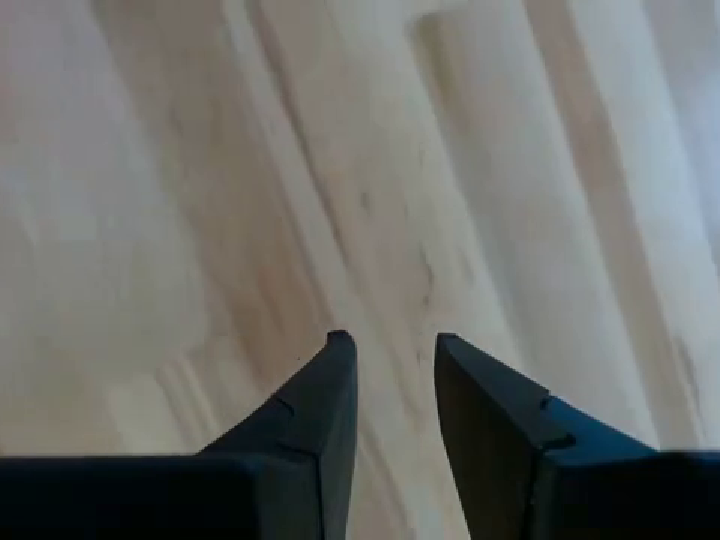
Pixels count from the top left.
Q1. How far from the camera would you say pixel (459, 180) is? Reply in plain English.
A1. Its depth is about 16.8 cm.

Q2. If you measured straight from pixel (539, 297) to pixel (459, 180) with a ruler, what would you get? Reply in plain English.
A2. About 5.2 cm.

Q3. So which is further, pixel (539, 297) or pixel (209, 123)? Reply in plain English.
A3. Farther: pixel (539, 297)

Q4. Let me check the distance from pixel (506, 83) to pixel (663, 233). Reply in plain English.
A4. 8.3 cm or so.

Q5. Tell me by how much pixel (101, 320) is farther from the camera than pixel (327, 438). Reply in plain English.
A5. My estimate is 9.2 cm.

Q6. camera to pixel (663, 233) distance pls
Reply in plain English.
A6. Around 18.3 cm.

Q7. depth of pixel (506, 83)
Reply in plain English.
A7. Depth: 16.8 cm.

